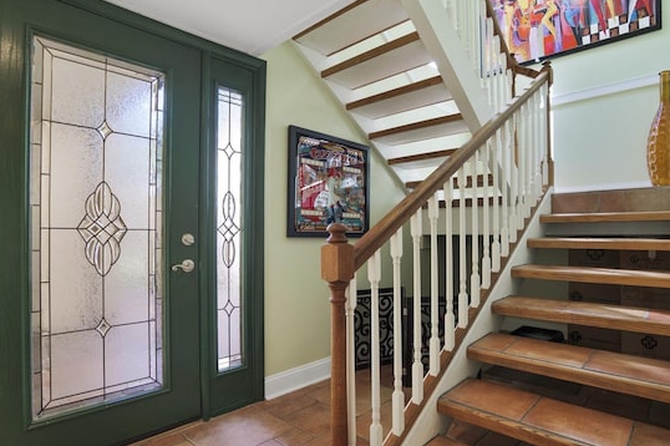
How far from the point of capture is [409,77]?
348 cm

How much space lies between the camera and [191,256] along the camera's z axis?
6.99 ft

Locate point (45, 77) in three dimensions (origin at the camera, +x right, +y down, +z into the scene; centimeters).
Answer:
(-128, -64, 174)

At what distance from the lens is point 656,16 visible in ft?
9.11

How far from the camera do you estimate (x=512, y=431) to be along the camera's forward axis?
1.34 m

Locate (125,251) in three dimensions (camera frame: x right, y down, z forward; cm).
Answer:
(-105, 14, 193)

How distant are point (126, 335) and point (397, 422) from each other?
55.0 inches

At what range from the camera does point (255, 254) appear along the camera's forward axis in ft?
7.82

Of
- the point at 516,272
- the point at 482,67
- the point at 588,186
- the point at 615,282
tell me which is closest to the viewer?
the point at 615,282

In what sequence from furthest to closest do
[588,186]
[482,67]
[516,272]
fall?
[588,186] > [482,67] > [516,272]

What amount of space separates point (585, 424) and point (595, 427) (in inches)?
1.2

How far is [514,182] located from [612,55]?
5.83 ft

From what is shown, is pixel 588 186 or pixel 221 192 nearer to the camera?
pixel 221 192

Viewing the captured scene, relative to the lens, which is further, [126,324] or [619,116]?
[619,116]

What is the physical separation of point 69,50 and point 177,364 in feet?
5.29

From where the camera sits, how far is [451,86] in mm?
2325

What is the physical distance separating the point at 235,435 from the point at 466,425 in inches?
46.1

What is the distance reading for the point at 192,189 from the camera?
213cm

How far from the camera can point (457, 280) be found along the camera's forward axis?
135 inches

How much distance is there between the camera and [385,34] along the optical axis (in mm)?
3204

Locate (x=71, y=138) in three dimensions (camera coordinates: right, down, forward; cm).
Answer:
(-120, -38, 179)

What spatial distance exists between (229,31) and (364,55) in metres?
0.82

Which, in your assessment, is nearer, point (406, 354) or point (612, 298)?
point (612, 298)
